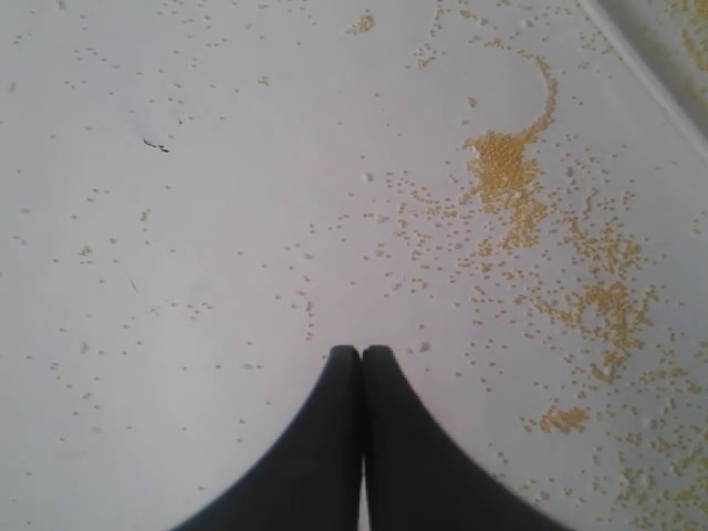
The distance from the camera to point 656,482 is 23.6 cm.
The 3D distance between point 530,276 and point 676,89 comes to 11.5 cm.
Point 542,189 sits 25.8 cm from the camera.
Measured point to point, point 656,482 and point 542,189 are 13.6 cm apart.
The scene depth at point 97,155 is 26.9 cm.
